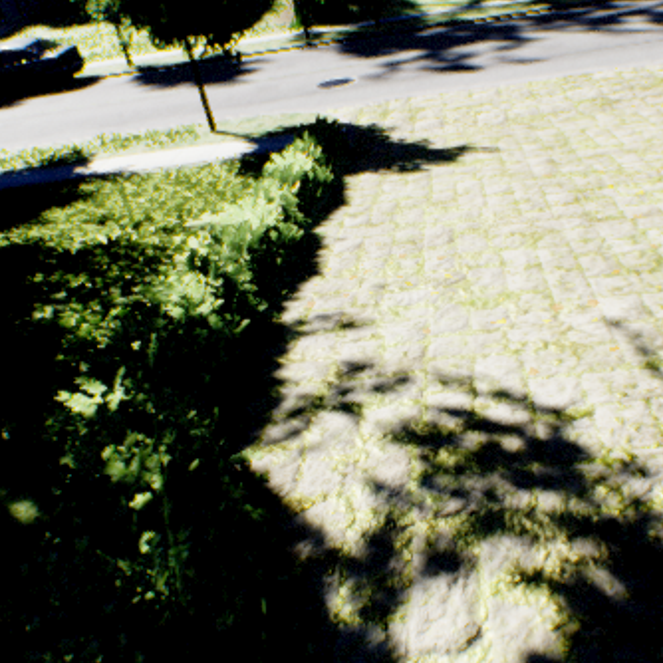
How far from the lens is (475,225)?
25.0 ft

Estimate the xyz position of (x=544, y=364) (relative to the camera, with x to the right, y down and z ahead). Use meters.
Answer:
(1.65, 0.25, 4.72)

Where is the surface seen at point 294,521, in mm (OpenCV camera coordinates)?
(-203, 1144, 3868)

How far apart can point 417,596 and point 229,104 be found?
55.0ft

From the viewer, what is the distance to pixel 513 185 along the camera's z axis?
874 centimetres

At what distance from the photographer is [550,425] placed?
4.08 metres

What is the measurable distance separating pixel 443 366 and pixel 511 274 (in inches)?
68.8

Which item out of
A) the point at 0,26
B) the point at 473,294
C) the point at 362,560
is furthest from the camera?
the point at 0,26

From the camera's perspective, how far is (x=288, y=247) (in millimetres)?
7380

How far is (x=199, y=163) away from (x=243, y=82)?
25.7 feet

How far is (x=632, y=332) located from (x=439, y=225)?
11.3 ft

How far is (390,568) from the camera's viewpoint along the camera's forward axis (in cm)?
344

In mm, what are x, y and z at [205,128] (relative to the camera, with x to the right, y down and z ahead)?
(-2944, -4886, 15719)

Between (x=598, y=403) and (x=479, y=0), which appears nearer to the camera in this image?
(x=598, y=403)

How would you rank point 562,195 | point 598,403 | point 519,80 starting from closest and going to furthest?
point 598,403, point 562,195, point 519,80

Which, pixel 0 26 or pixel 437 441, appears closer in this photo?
pixel 437 441

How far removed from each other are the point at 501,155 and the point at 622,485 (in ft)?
25.6

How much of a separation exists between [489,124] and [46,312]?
29.8ft

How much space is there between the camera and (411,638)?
3.09m

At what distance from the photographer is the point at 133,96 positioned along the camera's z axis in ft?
69.1

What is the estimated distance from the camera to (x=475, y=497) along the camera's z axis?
3.70m

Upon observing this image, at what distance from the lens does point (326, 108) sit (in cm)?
1560

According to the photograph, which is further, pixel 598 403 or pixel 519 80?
pixel 519 80
